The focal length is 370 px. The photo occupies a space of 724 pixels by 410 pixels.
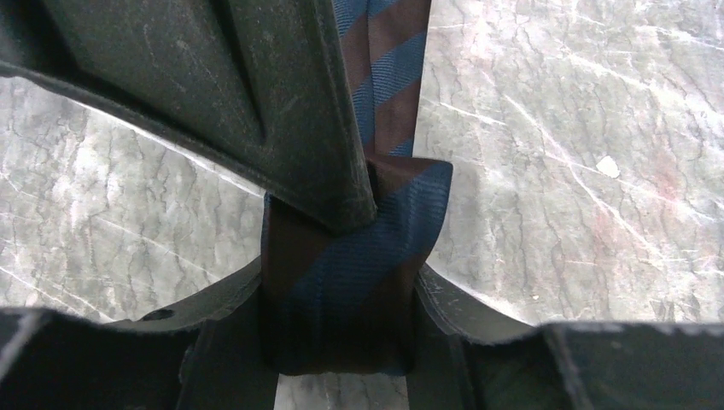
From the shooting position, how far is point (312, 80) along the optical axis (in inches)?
3.21

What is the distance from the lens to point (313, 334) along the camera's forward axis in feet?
0.352

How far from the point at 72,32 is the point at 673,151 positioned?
0.221m

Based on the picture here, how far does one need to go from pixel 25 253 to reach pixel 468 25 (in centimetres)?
23.1

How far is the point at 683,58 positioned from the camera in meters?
0.178

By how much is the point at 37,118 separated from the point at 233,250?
0.119m

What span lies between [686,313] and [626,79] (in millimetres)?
108

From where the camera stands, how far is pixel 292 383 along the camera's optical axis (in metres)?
0.145

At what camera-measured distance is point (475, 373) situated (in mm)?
52

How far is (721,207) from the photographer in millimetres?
160

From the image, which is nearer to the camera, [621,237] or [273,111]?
[273,111]

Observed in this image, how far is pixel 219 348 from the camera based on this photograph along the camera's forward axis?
0.070m

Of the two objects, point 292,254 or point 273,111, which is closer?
point 273,111

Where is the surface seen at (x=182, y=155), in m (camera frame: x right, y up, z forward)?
(-0.082, 0.024, 0.169)

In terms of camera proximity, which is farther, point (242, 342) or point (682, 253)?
point (682, 253)

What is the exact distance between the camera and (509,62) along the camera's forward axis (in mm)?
178

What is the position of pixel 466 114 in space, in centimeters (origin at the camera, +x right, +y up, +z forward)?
(4.9, 4.4, 17.2)
